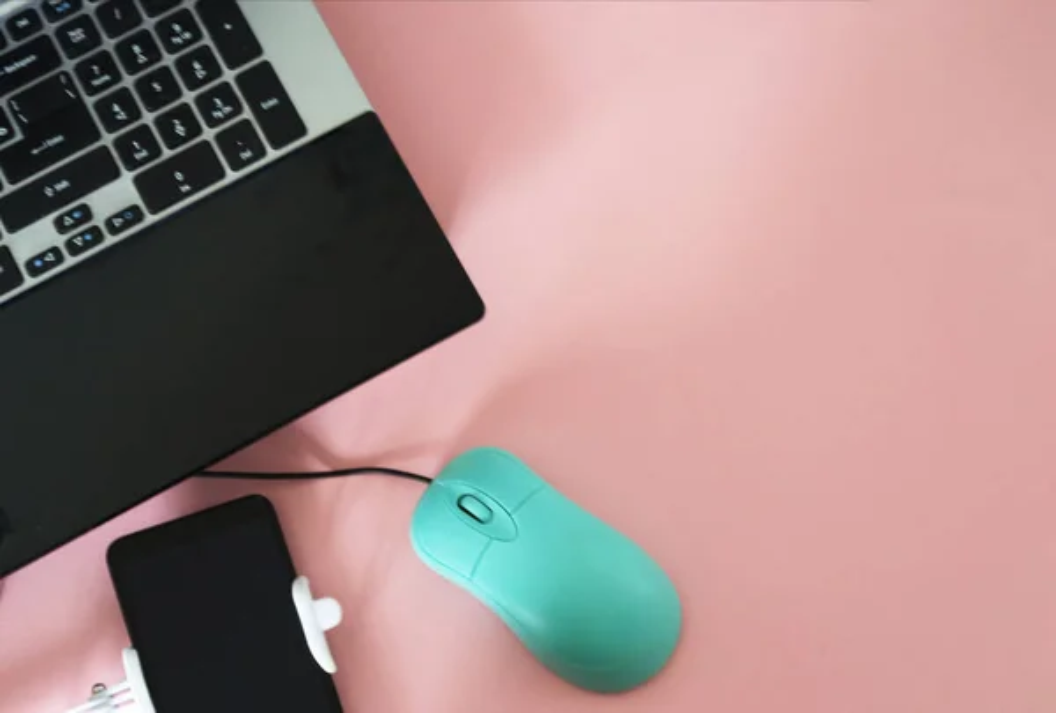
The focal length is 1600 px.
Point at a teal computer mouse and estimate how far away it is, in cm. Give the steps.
Position in the image: (548, 573)
Opposite edges: (435, 481), (664, 664)
Apparent size = sqrt((664 - 435)^2 + (664 - 481)^2) = 293 px
Real size: about 10.7 cm
Depth = focal length * real size / apparent size = 1600 * 10.7 / 293 = 58.4 cm
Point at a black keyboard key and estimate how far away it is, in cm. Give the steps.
Position in the image: (180, 176)
Opposite edges: (141, 196), (219, 159)
Apparent size = sqrt((219 - 141)^2 + (196 - 159)^2) = 86 px
Real size: about 3.1 cm
Depth = focal length * real size / apparent size = 1600 * 3.1 / 86 = 57.7 cm
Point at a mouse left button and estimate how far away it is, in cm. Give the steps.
Position in the image: (446, 536)
Opposite edges: (419, 502), (472, 573)
Apparent size = sqrt((472 - 419)^2 + (573 - 502)^2) = 89 px
Real size: about 3.2 cm
Depth = focal length * real size / apparent size = 1600 * 3.2 / 89 = 57.5 cm
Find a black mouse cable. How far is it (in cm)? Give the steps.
Position in the image: (314, 474)
Opposite edges: (198, 476), (430, 477)
Apparent size = sqrt((430 - 198)^2 + (477 - 476)^2) = 232 px
Real size: about 8.9 cm
Depth = focal length * real size / apparent size = 1600 * 8.9 / 232 = 61.4 cm
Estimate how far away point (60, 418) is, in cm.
58.3
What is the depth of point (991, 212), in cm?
62.1
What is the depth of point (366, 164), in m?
0.60
